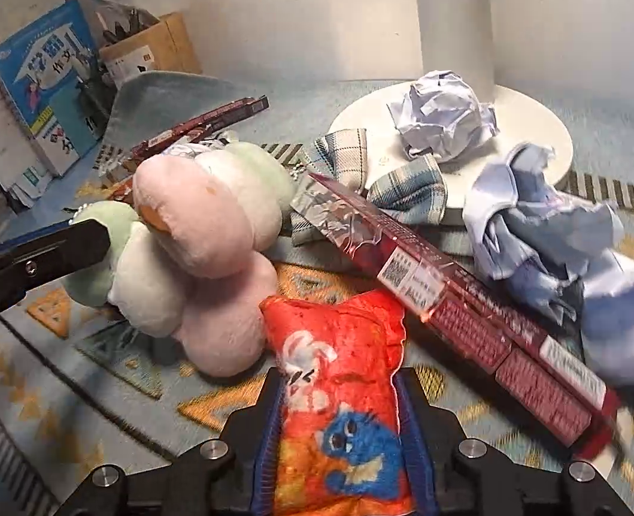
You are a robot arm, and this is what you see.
From the lens, the spot at 402,146 is about 194 millimeters away.
Relative to the camera, the spot at 351,500 sits at a depth of 82 millimeters.
The spot at 510,347 appears at a camera distance of 105 millimeters.
The camera sees the spot at 202,42 at a depth of 327 millimeters.
Measured from the camera, the spot at 482,232 is 109 millimeters away.
The spot at 319,109 lies at roughly 285 millimeters from the camera.
In this image, the depth of the spot at 466,197 is roughly 126 millimeters.
In the real scene, the spot at 510,347 and the spot at 482,232 are separated by 39 millimeters, point to point.
